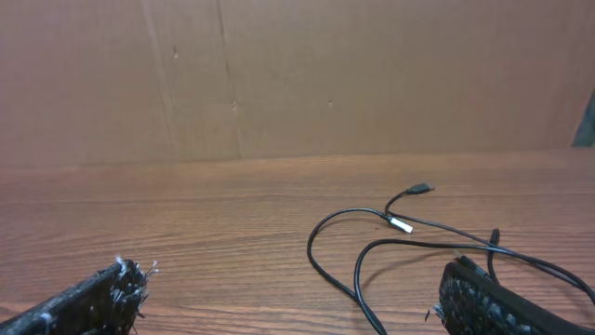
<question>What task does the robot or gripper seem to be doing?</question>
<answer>It seems to be about to handle something lying on the table, though nothing is being held yet.</answer>
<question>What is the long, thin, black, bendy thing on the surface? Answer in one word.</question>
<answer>Cable</answer>
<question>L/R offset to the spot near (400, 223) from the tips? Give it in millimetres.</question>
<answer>139mm to the right.</answer>
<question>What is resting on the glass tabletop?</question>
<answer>The tabletop looks like wood rather than glass.</answer>
